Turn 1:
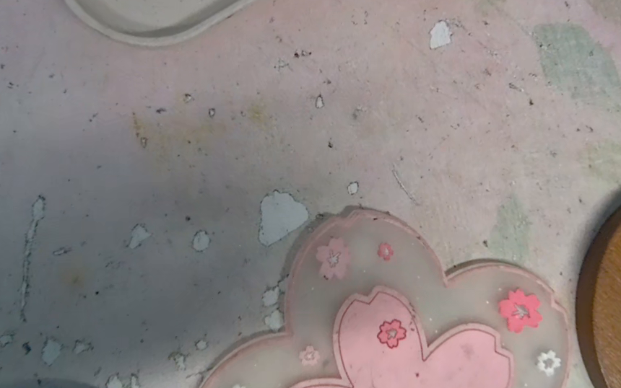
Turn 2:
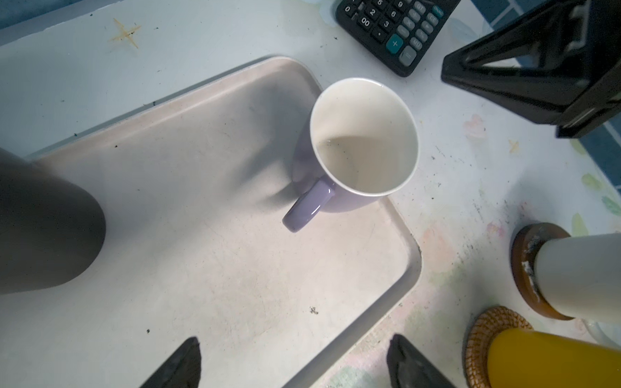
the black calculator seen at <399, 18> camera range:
31.5 centimetres.
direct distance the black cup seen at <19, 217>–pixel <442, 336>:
35.0 centimetres.
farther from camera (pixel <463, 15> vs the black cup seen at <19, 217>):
Pixel <463, 15>.
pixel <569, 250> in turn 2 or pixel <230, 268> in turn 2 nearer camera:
Pixel <230, 268> in turn 2.
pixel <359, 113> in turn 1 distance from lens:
20.2 centimetres.
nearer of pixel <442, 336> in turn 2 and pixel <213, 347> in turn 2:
Pixel <213, 347> in turn 2.
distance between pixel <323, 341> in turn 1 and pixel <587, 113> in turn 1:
14.9 centimetres.
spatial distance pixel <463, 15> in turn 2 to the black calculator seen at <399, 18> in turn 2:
15.5 centimetres.
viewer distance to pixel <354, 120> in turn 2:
22.4 centimetres.
